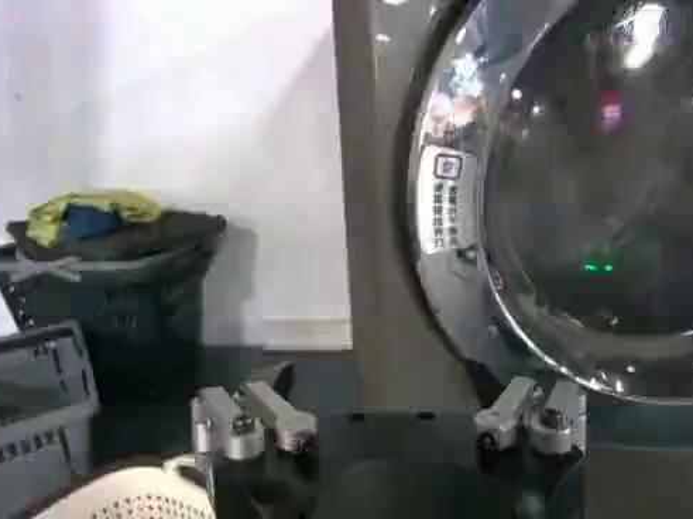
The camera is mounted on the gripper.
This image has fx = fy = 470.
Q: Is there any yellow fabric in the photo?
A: Yes, some yellow fabric is lying on top of a dark bin or hamper on the left.
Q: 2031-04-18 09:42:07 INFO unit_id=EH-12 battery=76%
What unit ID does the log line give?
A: EH-12
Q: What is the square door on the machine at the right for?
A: The machine's door is round, not square.
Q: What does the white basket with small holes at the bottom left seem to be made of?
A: It seems to be made of plastic.
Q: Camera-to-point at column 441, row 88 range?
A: Roughly 40.0 cm
